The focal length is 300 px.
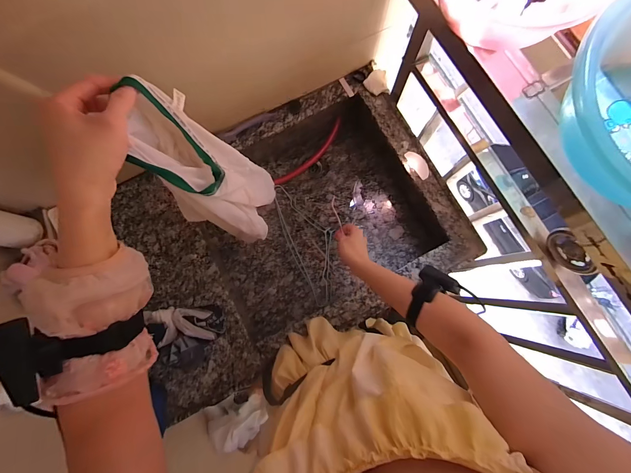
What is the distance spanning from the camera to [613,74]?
1.646ft

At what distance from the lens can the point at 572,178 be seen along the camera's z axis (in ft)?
1.53

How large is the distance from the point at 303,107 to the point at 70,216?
66.7cm

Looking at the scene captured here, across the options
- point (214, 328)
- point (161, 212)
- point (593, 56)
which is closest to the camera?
point (593, 56)

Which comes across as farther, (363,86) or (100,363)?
(363,86)

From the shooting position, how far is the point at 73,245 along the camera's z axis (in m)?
0.27

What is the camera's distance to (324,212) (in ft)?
3.04

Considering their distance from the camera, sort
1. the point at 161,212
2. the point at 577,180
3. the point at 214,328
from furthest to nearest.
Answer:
the point at 161,212 → the point at 214,328 → the point at 577,180

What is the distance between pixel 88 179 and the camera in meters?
0.26

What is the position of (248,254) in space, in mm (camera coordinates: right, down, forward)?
(-203, 54, 908)

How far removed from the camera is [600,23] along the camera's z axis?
379mm

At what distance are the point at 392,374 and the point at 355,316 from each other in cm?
36.8

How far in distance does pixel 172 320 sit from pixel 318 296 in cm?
38.4

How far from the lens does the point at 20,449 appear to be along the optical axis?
1.761ft

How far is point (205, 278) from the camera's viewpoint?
0.73 metres

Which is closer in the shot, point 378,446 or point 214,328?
point 378,446

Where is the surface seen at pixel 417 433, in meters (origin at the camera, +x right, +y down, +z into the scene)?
(0.088, 0.171, 0.260)

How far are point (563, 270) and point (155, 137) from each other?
0.74 meters

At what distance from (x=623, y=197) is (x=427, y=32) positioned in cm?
44.4

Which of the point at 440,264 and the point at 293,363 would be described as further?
the point at 440,264

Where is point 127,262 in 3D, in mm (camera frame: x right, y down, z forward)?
(-192, 27, 308)

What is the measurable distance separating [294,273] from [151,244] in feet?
1.26

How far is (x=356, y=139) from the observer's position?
0.96m
